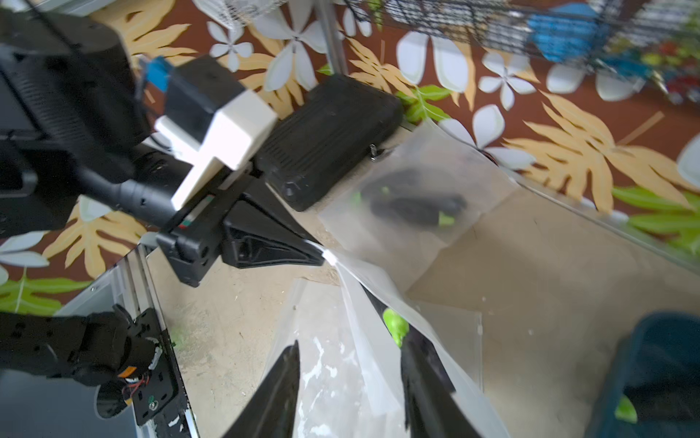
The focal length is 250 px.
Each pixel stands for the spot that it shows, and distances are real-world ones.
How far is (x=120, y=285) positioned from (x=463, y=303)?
76.4 centimetres

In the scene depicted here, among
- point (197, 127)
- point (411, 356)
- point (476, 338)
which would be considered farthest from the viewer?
point (476, 338)

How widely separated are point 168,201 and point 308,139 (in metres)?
0.448

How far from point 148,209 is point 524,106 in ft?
1.854

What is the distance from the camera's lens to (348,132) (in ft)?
1.897

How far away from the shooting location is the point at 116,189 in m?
0.184

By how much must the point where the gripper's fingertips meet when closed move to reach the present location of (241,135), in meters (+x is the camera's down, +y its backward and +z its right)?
(-0.089, -0.028, -0.054)

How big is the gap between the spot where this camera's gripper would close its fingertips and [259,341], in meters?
0.422

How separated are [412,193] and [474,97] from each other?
0.226 metres

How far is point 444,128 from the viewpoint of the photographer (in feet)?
2.016

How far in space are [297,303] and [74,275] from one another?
56.6cm

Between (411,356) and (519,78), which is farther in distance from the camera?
(519,78)

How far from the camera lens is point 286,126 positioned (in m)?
0.645

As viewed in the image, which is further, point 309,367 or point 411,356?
point 309,367

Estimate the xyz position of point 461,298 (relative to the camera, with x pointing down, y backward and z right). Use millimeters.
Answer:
(125, -410, 189)

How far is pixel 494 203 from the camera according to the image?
45.7cm

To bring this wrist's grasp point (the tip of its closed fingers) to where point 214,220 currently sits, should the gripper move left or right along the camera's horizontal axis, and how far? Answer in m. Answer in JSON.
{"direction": "left", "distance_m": 0.092}

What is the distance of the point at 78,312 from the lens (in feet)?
1.892

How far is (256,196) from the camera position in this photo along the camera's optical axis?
0.191 metres

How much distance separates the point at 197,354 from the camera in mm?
464

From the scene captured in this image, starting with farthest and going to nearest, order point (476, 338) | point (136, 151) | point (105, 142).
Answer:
1. point (476, 338)
2. point (136, 151)
3. point (105, 142)

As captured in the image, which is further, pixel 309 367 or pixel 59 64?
pixel 309 367

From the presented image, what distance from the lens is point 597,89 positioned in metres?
0.354

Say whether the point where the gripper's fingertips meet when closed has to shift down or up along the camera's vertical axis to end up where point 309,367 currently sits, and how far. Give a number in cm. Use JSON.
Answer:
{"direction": "down", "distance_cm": 18.1}

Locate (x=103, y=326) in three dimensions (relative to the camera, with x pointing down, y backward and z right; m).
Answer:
(0.159, -0.386, -0.385)

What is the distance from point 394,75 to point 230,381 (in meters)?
0.716

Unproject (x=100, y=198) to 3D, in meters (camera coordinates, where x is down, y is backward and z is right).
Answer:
(-0.014, -0.190, -0.192)
